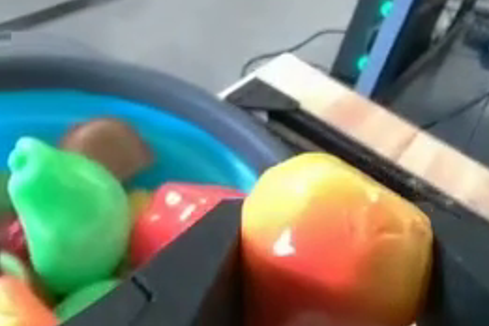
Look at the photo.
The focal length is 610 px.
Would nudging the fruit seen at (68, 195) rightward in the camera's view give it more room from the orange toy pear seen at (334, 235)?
no
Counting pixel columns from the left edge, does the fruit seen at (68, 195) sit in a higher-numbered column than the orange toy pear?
no
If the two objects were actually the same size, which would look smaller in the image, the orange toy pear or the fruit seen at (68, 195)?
the fruit
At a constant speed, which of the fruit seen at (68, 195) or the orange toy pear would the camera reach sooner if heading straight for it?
the orange toy pear
